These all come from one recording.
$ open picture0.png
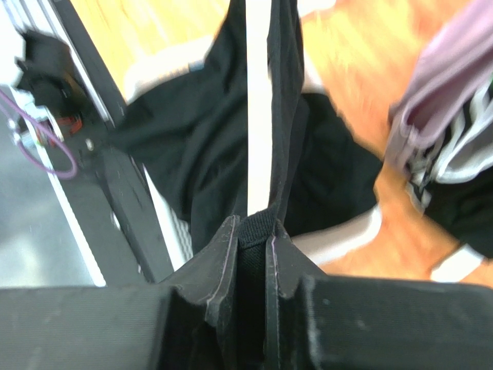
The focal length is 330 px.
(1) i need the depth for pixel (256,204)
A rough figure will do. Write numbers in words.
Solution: twelve centimetres
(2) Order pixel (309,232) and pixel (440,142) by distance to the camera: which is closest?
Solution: pixel (440,142)
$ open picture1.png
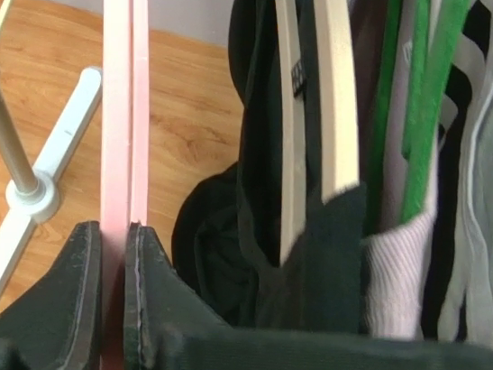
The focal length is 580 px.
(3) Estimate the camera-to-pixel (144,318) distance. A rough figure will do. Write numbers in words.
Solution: nine centimetres
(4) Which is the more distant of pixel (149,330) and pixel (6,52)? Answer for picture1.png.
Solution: pixel (6,52)
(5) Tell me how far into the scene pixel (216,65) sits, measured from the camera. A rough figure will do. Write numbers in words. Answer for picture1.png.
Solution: seventy-six centimetres
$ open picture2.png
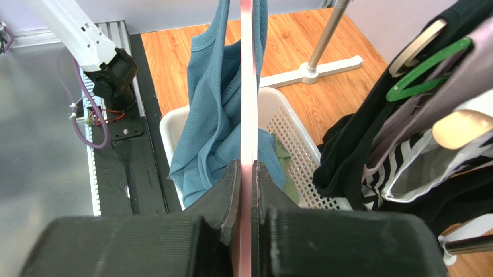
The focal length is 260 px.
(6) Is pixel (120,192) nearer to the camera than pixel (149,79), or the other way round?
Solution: pixel (120,192)
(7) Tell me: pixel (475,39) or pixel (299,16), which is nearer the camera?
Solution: pixel (475,39)
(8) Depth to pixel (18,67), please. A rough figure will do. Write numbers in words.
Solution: sixty-three centimetres
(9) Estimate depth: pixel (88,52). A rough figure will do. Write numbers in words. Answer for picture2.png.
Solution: forty-four centimetres
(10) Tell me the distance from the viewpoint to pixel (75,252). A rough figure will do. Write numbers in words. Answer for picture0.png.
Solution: fifty-one centimetres
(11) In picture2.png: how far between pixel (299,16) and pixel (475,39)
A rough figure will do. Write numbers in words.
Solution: seventy-five centimetres
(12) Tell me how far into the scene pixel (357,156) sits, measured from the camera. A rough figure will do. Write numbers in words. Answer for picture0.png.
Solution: forty-two centimetres
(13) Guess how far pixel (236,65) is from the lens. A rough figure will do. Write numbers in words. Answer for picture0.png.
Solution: forty-four centimetres
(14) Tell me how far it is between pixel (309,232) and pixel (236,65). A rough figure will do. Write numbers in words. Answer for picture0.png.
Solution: twenty-five centimetres
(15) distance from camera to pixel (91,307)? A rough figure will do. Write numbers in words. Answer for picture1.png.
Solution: nine centimetres
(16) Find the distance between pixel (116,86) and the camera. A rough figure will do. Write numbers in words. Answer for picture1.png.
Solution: thirteen centimetres
